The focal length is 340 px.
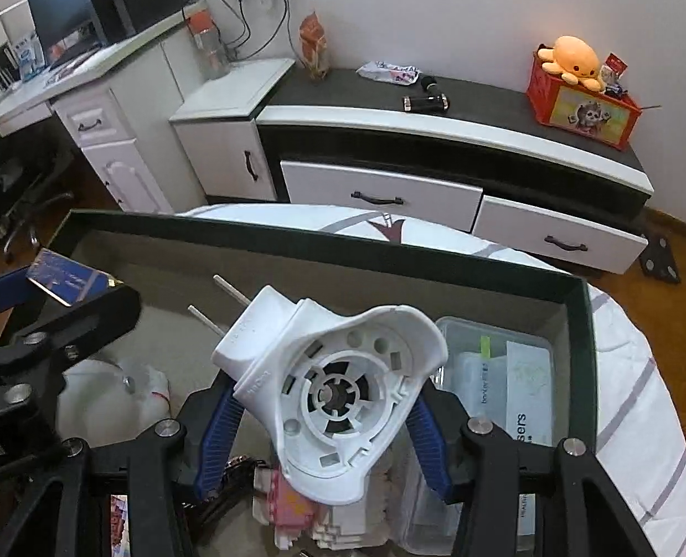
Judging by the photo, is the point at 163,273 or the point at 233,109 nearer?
the point at 163,273

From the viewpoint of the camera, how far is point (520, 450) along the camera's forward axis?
0.069 m

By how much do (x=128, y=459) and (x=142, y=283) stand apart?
15.9cm

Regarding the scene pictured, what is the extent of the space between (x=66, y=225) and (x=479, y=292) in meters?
0.233

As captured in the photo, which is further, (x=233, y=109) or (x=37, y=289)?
(x=233, y=109)

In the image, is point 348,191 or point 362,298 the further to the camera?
point 348,191

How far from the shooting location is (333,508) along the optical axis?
102 mm

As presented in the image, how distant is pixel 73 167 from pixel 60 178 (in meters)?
0.117

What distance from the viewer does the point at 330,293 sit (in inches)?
6.43

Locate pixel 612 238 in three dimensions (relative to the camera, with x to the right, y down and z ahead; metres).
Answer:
(0.816, -0.117, 0.789)

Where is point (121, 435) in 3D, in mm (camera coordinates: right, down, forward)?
(-84, 61, 101)

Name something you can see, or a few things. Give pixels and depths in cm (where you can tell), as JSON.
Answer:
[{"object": "orange plush octopus", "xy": [573, 56], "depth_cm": 60.2}, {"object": "white plug adapter", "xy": [343, 396], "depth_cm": 9.2}, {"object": "red box", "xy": [581, 108], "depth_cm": 70.0}, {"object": "clear plastic container", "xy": [498, 396]}, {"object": "monitor", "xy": [60, 9]}, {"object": "white bed", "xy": [632, 385]}]

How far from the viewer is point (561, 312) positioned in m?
0.126

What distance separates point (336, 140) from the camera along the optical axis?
34.36 inches

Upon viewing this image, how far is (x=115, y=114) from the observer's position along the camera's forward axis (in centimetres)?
70.0

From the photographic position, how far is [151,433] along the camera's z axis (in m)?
0.067

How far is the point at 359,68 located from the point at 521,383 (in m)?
1.121

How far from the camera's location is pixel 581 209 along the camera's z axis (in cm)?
78.0
